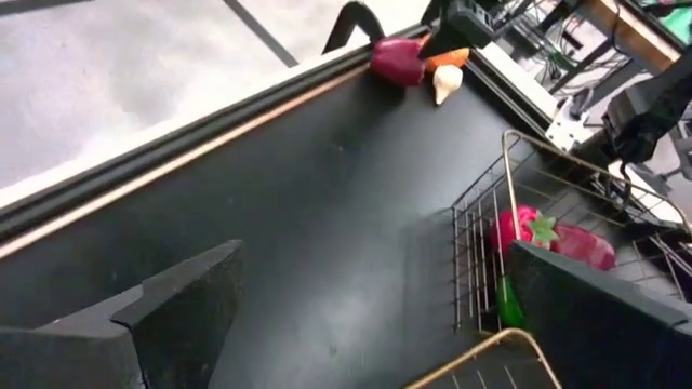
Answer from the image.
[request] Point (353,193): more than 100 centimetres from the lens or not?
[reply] No.
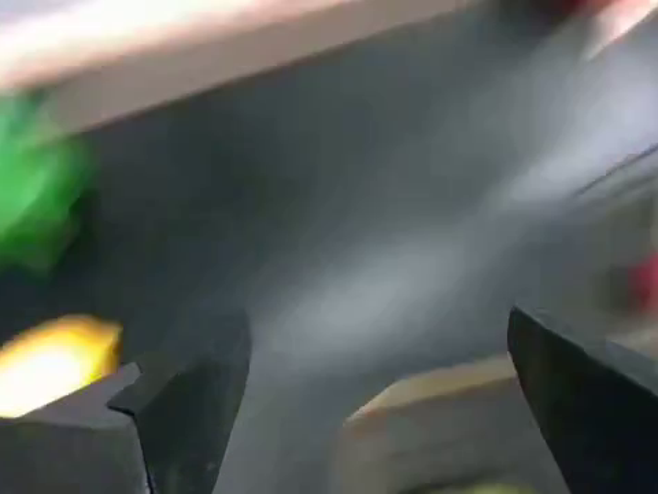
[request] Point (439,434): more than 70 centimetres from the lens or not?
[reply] No.
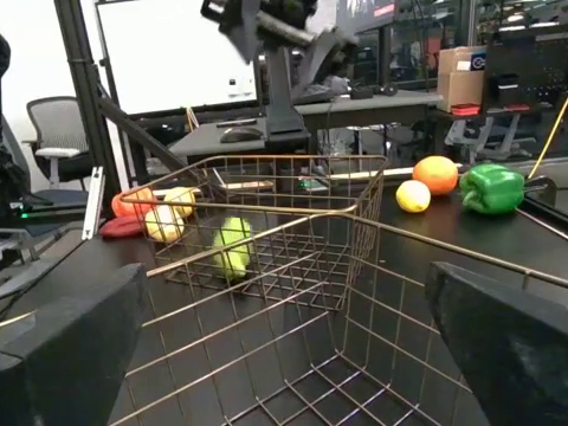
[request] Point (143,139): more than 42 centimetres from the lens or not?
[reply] Yes.
